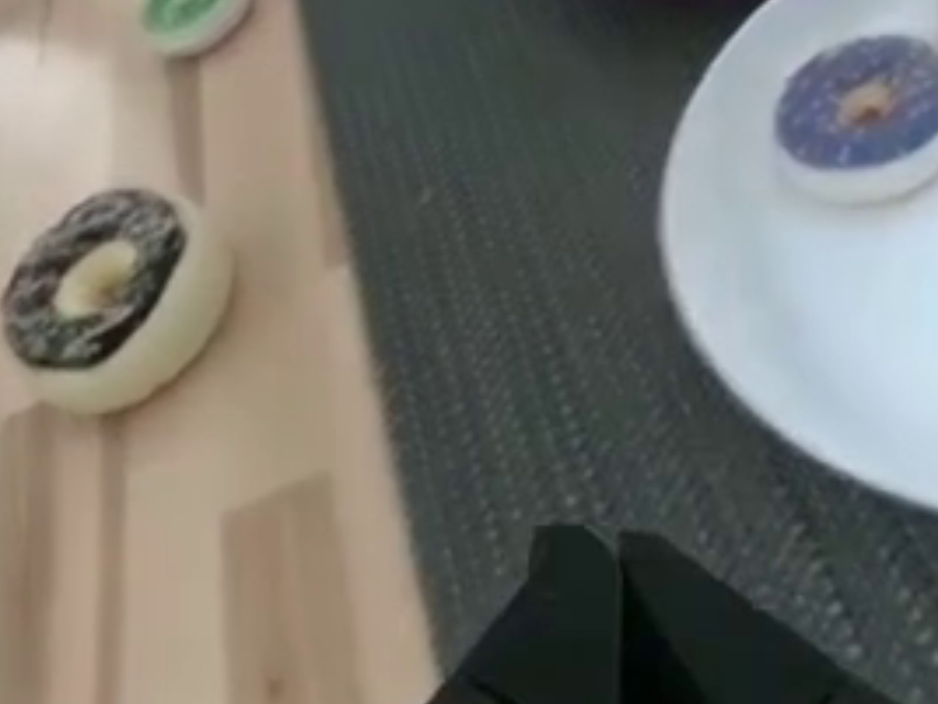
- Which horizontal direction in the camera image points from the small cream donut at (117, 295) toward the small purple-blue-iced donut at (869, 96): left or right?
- right
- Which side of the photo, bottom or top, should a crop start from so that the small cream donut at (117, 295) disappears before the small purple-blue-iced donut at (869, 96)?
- bottom
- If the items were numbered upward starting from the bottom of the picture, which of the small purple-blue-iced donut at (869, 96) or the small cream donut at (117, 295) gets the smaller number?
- the small cream donut
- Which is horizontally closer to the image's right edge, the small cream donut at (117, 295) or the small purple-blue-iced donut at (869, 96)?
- the small purple-blue-iced donut
